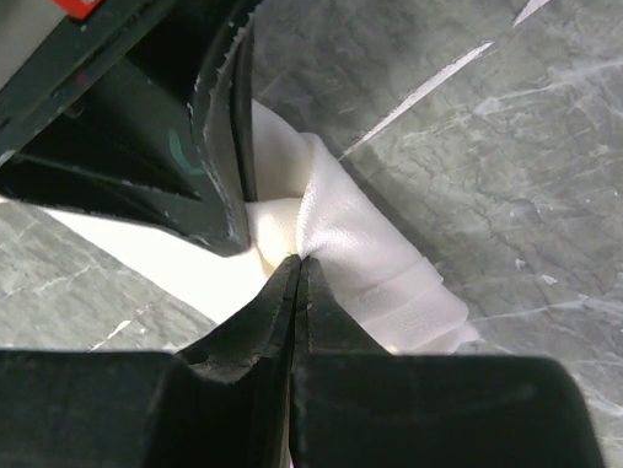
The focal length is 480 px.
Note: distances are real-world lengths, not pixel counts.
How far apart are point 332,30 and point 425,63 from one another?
3.3 cm

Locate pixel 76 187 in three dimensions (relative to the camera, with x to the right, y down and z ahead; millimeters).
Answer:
(-63, -13, 129)

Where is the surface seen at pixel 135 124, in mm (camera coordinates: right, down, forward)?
(-40, -25, 110)

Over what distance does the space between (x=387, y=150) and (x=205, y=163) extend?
0.245ft

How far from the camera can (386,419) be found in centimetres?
3.1

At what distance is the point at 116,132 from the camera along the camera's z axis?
114 millimetres

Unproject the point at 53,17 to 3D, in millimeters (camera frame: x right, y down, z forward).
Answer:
(-33, -28, 60)

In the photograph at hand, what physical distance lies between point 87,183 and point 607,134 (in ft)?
0.502

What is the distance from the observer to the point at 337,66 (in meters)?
0.161

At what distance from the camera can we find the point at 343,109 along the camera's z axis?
167mm

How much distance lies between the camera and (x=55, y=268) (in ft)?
0.804

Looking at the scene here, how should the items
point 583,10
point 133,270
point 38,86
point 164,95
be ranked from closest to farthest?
point 38,86, point 164,95, point 583,10, point 133,270

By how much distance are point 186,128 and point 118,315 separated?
0.544 ft

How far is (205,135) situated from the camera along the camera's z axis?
103 mm

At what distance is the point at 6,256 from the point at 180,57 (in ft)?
0.720

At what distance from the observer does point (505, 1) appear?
138mm

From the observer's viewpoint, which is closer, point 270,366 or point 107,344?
point 270,366

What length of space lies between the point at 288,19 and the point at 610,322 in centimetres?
15.3

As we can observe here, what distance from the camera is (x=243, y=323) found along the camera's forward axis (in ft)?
0.306

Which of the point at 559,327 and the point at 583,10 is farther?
the point at 559,327

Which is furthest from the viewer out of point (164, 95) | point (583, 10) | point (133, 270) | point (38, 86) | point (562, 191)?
point (133, 270)

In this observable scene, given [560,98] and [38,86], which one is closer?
[38,86]

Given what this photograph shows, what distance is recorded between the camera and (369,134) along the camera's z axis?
0.549 feet
